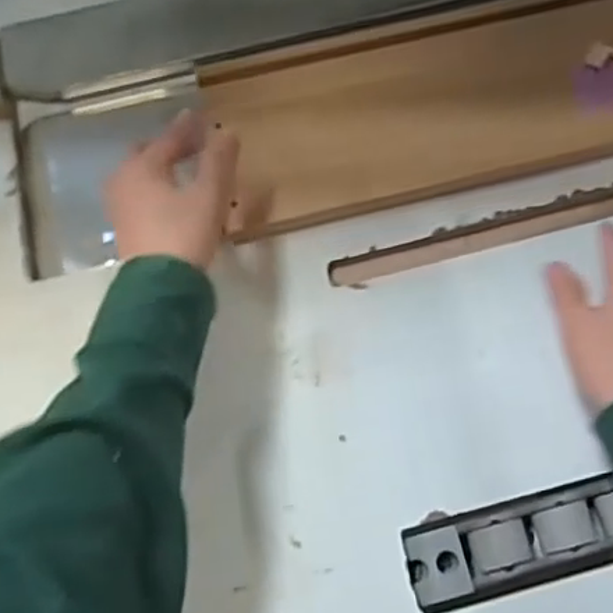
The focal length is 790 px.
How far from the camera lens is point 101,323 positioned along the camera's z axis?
0.426 m

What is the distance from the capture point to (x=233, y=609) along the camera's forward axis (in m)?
0.481

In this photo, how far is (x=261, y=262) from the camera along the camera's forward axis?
542 millimetres

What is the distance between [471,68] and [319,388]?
24.7 cm

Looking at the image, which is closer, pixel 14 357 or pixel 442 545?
pixel 442 545

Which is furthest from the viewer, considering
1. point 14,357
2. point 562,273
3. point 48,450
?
point 14,357

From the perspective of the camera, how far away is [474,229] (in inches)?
21.17

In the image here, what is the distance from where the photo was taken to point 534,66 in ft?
1.766

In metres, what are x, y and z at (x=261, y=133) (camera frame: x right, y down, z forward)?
(-0.030, -0.121, 0.544)

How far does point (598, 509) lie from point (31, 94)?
48.8 centimetres

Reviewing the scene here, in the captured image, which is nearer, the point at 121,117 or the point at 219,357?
the point at 219,357

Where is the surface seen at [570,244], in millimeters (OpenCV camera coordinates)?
(175, -41, 503)

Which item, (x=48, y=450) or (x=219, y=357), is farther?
(x=219, y=357)

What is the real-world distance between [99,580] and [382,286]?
0.872ft

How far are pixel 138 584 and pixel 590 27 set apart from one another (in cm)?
46.2

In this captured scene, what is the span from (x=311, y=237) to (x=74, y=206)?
6.78 inches

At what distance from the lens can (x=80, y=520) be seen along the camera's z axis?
34.1cm

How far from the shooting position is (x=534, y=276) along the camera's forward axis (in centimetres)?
50.3

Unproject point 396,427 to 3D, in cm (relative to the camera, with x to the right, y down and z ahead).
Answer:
(5.9, 7.6, 50.2)

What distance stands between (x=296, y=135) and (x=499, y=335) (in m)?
0.196

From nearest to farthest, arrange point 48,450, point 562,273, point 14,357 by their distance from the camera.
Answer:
point 48,450 → point 562,273 → point 14,357

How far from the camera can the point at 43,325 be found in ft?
1.813

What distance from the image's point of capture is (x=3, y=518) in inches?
13.68
